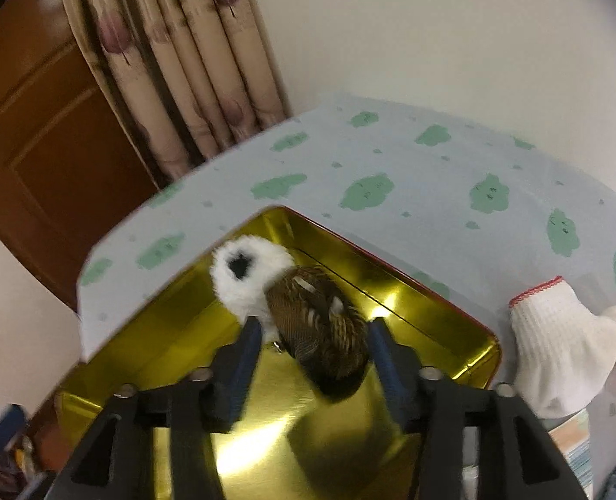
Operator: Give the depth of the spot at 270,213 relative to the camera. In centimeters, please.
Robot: ~19.7 cm
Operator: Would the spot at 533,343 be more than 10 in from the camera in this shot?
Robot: no
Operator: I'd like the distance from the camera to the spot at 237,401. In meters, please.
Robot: ~0.072 m
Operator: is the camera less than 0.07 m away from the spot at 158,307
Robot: no
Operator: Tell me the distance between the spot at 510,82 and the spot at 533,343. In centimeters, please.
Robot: ~35.5 cm
